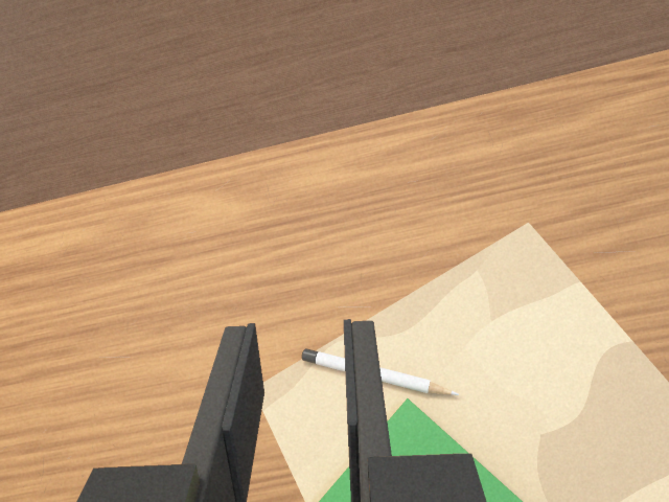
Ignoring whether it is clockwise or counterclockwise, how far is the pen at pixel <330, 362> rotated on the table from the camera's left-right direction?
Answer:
16°
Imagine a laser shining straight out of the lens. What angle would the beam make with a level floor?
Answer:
64°
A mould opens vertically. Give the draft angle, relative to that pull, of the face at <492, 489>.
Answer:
90°
